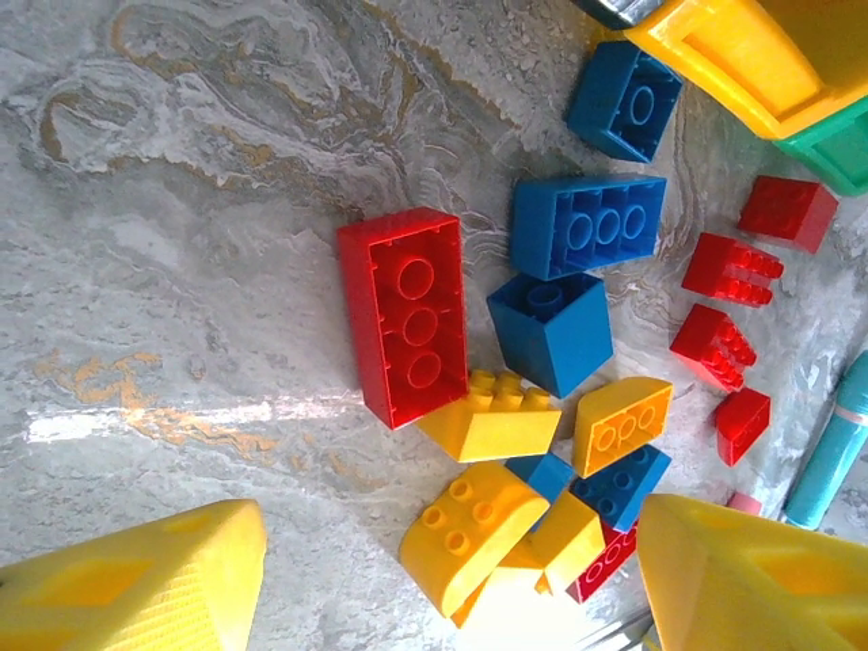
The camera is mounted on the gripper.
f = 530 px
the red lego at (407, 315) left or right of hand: Left
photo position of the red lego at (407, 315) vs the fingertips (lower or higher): Higher
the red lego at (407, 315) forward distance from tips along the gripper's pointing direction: 0.08m
